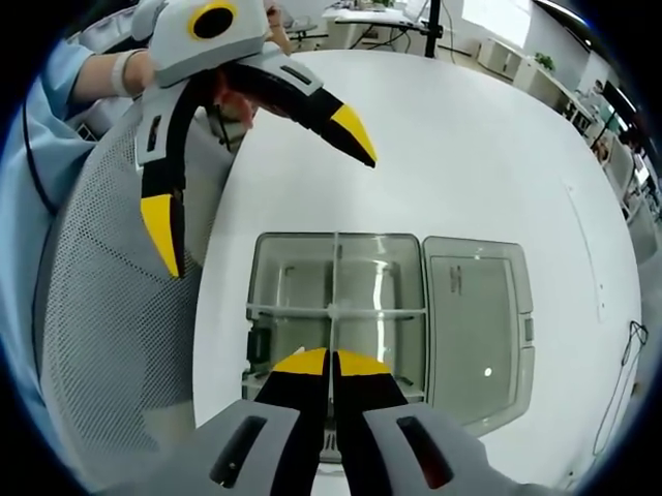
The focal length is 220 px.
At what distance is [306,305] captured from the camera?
0.577 ft

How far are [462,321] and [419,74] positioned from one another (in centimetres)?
49.9

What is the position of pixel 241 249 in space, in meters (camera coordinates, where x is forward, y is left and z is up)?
(0.200, 0.088, 0.003)

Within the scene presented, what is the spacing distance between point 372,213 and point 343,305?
0.299ft

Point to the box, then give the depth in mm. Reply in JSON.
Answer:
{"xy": [291, 280], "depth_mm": 185}

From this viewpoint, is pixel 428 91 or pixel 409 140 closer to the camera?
pixel 409 140

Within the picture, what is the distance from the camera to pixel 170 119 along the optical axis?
0.085 m

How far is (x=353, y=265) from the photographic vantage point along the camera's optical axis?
0.186 metres

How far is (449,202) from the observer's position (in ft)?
0.675

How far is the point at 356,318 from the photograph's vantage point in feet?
0.554

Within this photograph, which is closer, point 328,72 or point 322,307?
point 322,307

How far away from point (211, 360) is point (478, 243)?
0.255 meters

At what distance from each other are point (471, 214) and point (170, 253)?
0.859 ft

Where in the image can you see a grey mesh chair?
(115, 311)

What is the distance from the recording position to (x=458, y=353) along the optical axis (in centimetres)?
12.8

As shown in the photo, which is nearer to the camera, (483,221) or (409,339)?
(409,339)

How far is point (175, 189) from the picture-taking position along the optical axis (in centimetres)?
9.7

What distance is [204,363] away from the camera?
0.526 ft

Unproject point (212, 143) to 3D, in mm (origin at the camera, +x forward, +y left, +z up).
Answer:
(221, 151, 139)
